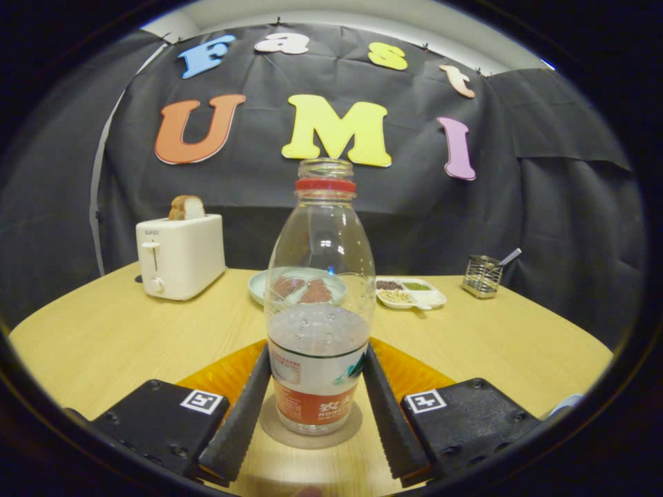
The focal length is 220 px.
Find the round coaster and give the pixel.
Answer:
[312, 441]

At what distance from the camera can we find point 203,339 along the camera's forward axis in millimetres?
254

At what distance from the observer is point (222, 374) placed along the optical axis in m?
0.087

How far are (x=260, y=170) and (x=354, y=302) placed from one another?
595 mm

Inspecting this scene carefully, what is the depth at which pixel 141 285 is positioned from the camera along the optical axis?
0.375 m

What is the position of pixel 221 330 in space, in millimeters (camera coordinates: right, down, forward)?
(-166, 145, 287)

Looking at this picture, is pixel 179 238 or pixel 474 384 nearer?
pixel 474 384

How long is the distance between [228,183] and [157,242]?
33.6cm

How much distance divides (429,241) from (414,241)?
60 mm

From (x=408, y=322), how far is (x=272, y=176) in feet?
1.783

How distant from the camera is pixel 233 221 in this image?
0.592 metres

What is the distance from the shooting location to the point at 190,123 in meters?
0.501

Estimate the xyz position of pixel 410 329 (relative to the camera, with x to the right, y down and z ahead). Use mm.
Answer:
(132, 151, 327)

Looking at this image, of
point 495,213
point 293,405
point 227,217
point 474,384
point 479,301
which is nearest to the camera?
point 474,384

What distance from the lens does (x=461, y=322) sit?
343 millimetres

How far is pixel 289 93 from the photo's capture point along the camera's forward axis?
549 millimetres

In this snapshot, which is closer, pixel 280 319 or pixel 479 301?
pixel 280 319

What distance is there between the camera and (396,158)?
63.5 centimetres

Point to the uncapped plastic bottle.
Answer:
[320,304]
